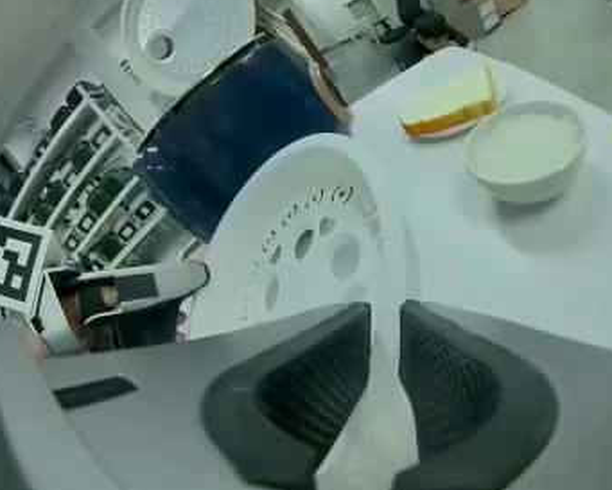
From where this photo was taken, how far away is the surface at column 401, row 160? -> Roughly 32.1 cm.
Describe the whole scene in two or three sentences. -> A gripper with dark textured pads is in the foreground, with a white, rounded item with holes in front of it. On a white table are a dark blue cooker with its lid open, a slice of bread on a plate and a white bowl with white contents. Shelves and a dark-haired person are visible in the room behind.
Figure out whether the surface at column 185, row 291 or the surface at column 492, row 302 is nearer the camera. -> The surface at column 492, row 302.
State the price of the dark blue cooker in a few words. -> Can't tell from the photo.
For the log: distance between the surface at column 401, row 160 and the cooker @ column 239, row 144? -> Roughly 19.8 cm.
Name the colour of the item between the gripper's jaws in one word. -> White
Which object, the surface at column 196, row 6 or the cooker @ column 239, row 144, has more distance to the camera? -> The surface at column 196, row 6.
